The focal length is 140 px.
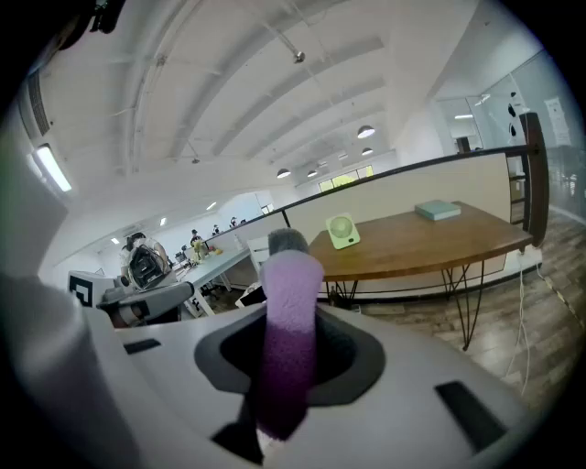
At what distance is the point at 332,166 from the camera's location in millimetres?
5803

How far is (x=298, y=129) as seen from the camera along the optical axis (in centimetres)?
392.2

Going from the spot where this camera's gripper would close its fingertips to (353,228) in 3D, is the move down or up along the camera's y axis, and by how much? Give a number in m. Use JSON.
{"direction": "up", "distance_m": 0.086}

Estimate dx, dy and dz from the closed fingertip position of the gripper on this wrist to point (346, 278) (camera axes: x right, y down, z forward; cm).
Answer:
(18.3, 9.6, 33.7)

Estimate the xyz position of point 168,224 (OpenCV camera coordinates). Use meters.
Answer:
(-4.405, -0.367, 3.844)

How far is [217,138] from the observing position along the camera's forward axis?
3092mm

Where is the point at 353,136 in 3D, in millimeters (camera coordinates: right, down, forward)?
(2341, -3950, 4560)

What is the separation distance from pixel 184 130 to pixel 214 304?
3.726 metres

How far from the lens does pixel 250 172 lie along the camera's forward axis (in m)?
4.846

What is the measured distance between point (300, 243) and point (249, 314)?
69 millimetres

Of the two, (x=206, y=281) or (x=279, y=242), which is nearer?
(x=279, y=242)

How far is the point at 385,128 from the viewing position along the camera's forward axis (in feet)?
12.662

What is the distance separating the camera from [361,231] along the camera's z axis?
29.79 inches

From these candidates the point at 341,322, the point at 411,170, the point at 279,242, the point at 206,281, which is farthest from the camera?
the point at 206,281

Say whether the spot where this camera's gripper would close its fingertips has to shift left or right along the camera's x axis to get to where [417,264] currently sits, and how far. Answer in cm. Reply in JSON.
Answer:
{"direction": "right", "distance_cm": 37.3}

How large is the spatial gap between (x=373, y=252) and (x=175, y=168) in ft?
15.930

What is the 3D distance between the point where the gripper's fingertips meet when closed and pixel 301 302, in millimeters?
27

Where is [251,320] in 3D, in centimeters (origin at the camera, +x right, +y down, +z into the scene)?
(-2.6, 5.1, 7.4)

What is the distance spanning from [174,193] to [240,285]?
3.317 metres

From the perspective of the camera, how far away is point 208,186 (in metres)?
3.749

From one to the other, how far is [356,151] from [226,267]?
637.0 centimetres

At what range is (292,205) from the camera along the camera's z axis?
3.680 ft

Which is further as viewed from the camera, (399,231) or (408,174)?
(408,174)

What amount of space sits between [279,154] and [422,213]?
5613mm

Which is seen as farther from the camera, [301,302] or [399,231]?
[399,231]

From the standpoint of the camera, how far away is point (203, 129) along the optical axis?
2546mm

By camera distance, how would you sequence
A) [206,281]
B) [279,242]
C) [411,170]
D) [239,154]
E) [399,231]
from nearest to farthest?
[279,242] < [399,231] < [411,170] < [206,281] < [239,154]
